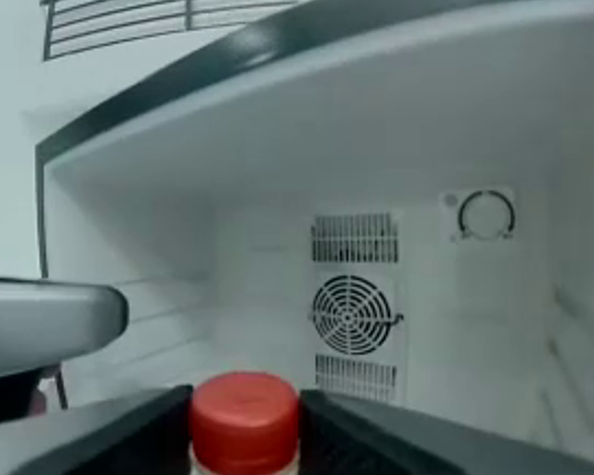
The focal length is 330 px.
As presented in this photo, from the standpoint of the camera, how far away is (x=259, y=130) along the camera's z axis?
16.9 cm

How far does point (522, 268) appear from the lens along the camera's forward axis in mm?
252

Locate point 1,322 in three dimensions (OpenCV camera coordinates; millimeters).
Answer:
(-99, 30, 84)

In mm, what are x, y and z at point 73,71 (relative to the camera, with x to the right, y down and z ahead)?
(-1996, -1528, 2377)

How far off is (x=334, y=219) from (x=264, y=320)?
0.481 ft

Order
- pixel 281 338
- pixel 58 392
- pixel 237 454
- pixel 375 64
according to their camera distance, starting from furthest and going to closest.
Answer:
pixel 281 338
pixel 58 392
pixel 375 64
pixel 237 454

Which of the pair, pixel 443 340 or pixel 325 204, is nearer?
pixel 443 340

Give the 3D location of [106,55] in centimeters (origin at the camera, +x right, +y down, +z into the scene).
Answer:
(-166.0, -163.4, 239.6)

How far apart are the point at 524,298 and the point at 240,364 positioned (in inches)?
12.74

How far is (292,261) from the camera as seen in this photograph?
35.9 centimetres

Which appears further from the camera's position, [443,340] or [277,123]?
[443,340]

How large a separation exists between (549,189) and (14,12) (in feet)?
12.907

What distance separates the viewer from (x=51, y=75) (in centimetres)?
236.0

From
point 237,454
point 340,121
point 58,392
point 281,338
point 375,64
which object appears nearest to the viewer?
point 237,454

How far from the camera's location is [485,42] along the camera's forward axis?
3.41 inches

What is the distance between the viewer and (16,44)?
2.146 meters

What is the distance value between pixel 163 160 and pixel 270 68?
133mm

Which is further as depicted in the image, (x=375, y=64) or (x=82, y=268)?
(x=82, y=268)

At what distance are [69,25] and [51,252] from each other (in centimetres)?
373.9

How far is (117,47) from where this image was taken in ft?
7.881

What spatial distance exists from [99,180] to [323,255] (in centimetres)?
22.7

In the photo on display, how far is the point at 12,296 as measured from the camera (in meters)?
0.088

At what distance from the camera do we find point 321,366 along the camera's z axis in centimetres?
35.1
